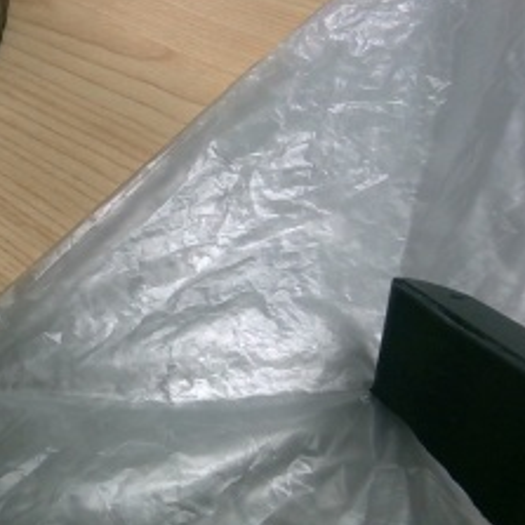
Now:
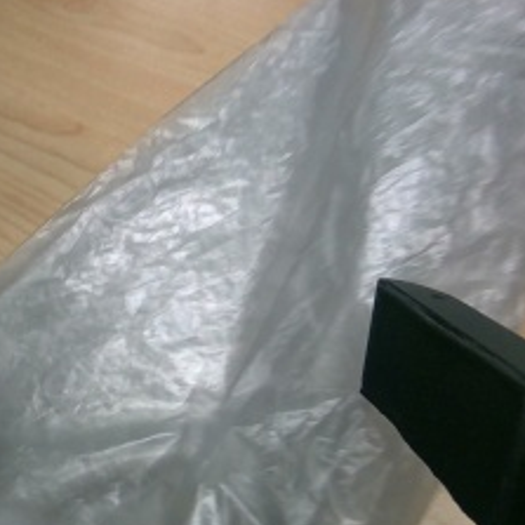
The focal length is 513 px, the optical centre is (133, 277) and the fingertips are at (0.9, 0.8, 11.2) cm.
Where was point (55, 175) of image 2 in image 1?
[147, 104]
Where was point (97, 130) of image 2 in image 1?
[191, 56]
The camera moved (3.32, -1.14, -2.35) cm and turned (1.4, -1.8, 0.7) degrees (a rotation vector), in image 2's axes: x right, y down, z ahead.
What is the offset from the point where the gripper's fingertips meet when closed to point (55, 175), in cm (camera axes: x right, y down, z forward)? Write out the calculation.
In image 1: (147, 104)
Lens distortion: small
With the camera's turn undone = (147, 104) rotated by (-1.4, 1.8, -0.7) degrees = (161, 117)
Parallax in x = 161 - 55 = 106 px
Pixels from centre = 161 - 133 = 28 px
Depth = (focal length * move right - pixels from centre * move ahead) / parallax = (513 * 3.32 - 28 * (-2.35)) / 106 = (1703.16 - (-65.8)) / 106 = 1768.96 / 106 = 16.7 cm
Right of the camera = (x - centre x) * depth / focal length = (55 - 133) * 16.7 / 513 = -2.5 cm
Down from the camera = (y - centre y) * depth / focal length = (175 - 277) * 16.7 / 513 = -3.3 cm
Offset = (right, down, depth) - fingertips = (-2.5, -3.3, 16.7) - (0.9, 0.8, 11.2) = (-3.4, -4.1, 5.5) cm
Between the fingers? no
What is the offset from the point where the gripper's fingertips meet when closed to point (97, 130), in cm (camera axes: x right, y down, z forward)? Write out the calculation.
In image 1: (191, 56)
Lens distortion: small
With the camera's turn undone = (191, 56) rotated by (-1.4, 1.8, -0.7) degrees = (204, 69)
Parallax in x = 204 - 97 = 107 px
Pixels from centre = 204 - 133 = 71 px
Depth = (focal length * move right - pixels from centre * move ahead) / parallax = (513 * 3.32 - 71 * (-2.35)) / 107 = (1703.16 - (-166.85)) / 107 = 1870.01 / 107 = 17.5 cm
Right of the camera = (x - centre x) * depth / focal length = (97 - 133) * 17.5 / 513 = -1.2 cm
Down from the camera = (y - centre y) * depth / focal length = (130 - 277) * 17.5 / 513 = -5.0 cm
Offset = (right, down, depth) - fingertips = (-1.2, -5.0, 17.5) - (0.9, 0.8, 11.2) = (-2.1, -5.8, 6.3) cm
Between the fingers? no
